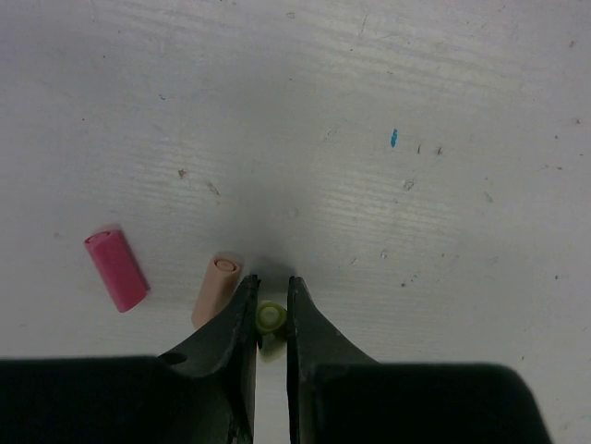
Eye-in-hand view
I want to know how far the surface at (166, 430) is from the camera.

4.8 centimeters

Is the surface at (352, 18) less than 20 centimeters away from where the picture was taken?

yes

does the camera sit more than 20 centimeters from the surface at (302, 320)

no

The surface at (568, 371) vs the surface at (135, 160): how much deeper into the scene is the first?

5.7 centimeters

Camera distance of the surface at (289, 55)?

11.7 centimeters

